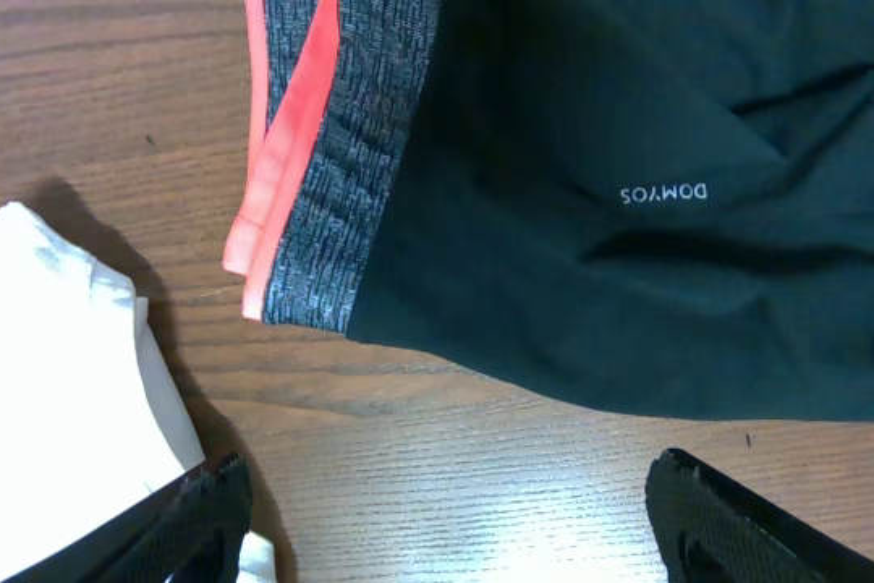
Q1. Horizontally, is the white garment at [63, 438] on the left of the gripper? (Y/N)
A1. Y

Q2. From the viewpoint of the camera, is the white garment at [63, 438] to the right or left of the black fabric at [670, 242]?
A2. Left

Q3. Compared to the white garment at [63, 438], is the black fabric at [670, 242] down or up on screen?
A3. Up

